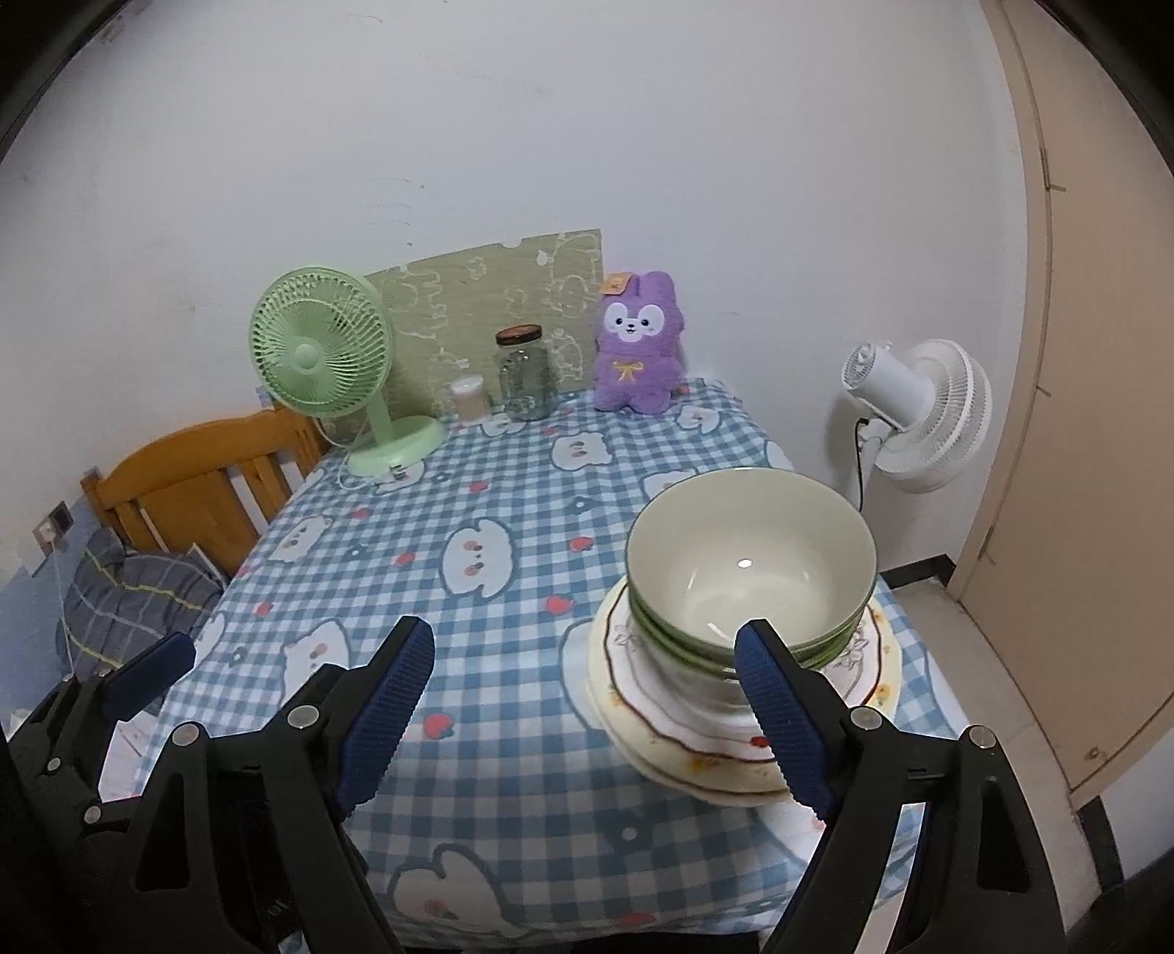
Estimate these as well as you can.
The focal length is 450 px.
### Check this for me: is the purple plush toy located at (642, 323) narrower than 20 cm?
yes

### The green table fan located at (320, 329) is where the pale plate located at (711, 753) needs to go. Does it have to move closer to the camera or farther from the camera?
farther

### What is the depth of the pale plate located at (711, 753) relative to the white fan located at (927, 398), as seen from the camera: closer or farther?
closer

### Which direction in the image, down or up, should the pale plate located at (711, 753) be moved toward the green table fan located at (320, 329)?
up

### In this wrist photo, which way must the green table fan located at (320, 329) be shifted sideways to sit at the horizontal centre?
right

